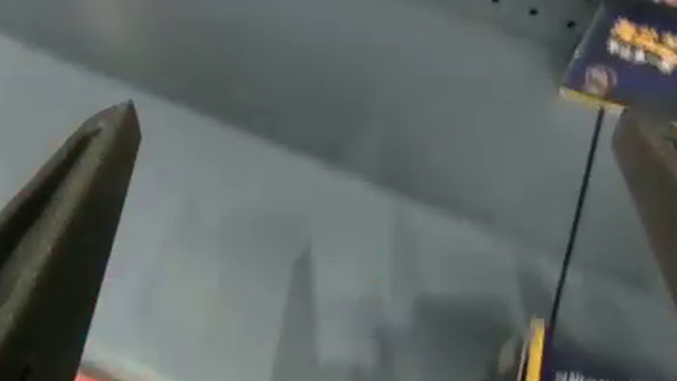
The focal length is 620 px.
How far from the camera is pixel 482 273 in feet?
1.071

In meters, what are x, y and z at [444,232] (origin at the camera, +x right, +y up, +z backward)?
(0.056, -0.022, -0.337)

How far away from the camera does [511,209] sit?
1.142 ft

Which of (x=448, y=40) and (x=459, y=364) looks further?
(x=448, y=40)

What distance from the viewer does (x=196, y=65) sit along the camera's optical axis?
0.385 metres

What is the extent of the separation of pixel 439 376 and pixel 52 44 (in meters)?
0.300

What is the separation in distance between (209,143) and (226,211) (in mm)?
46

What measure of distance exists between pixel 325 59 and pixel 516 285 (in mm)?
182

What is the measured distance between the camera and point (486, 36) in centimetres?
42.6

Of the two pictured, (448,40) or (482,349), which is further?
(448,40)

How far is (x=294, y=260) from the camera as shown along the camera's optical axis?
322 millimetres

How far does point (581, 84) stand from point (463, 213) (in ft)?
0.432

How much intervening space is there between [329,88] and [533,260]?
0.514ft

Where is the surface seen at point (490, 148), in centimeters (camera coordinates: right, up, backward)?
(8.9, 2.5, -37.0)

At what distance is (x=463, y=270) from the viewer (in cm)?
32.7

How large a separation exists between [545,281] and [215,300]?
0.168m

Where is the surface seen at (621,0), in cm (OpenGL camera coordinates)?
(15.8, 10.7, -34.4)

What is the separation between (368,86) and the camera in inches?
15.33

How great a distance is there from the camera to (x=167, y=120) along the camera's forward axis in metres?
0.359

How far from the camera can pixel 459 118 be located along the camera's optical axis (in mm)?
381
